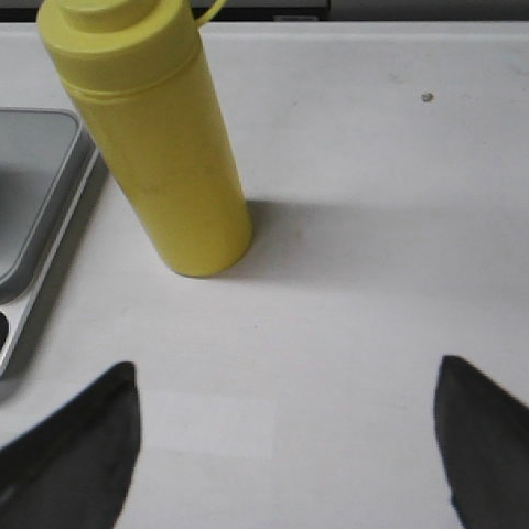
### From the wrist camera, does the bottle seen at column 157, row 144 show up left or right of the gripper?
left

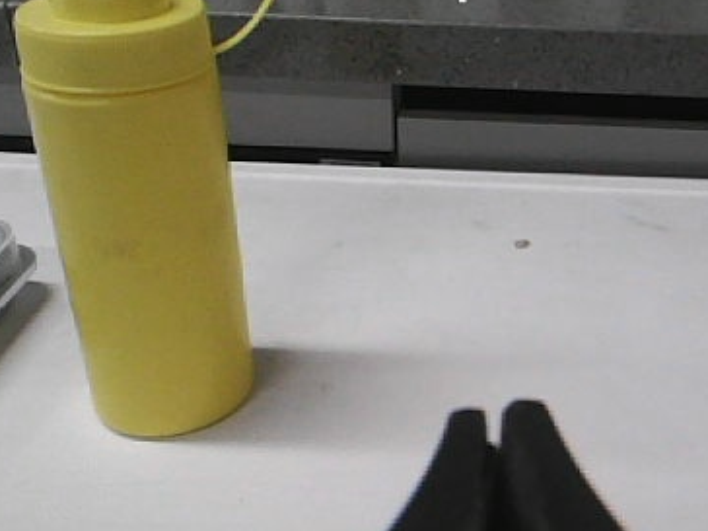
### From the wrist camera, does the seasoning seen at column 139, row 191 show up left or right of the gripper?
left

